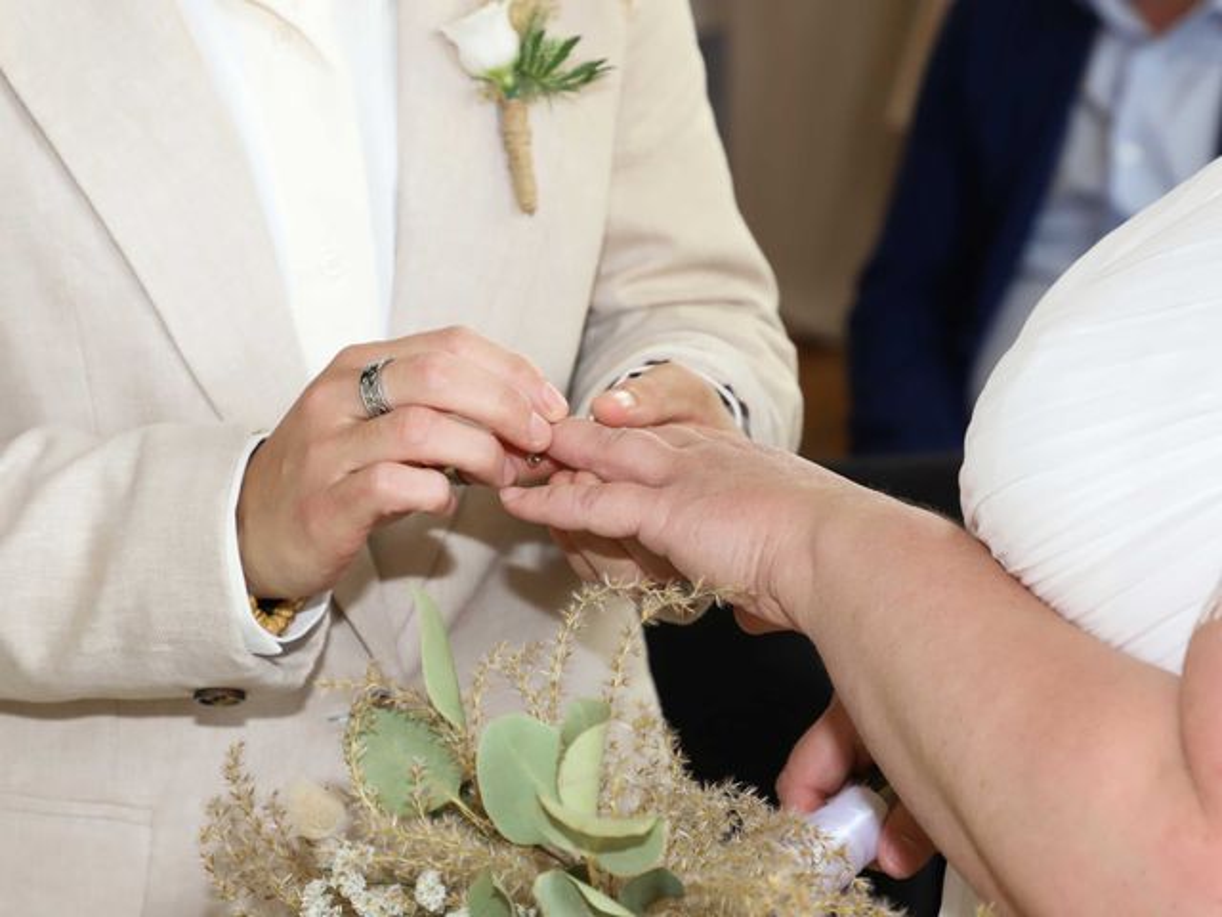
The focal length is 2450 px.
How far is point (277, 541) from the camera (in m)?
1.223
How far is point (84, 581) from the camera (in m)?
1.252
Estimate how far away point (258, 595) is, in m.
1.257
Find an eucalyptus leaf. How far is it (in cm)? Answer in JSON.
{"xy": [438, 661], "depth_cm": 105.2}
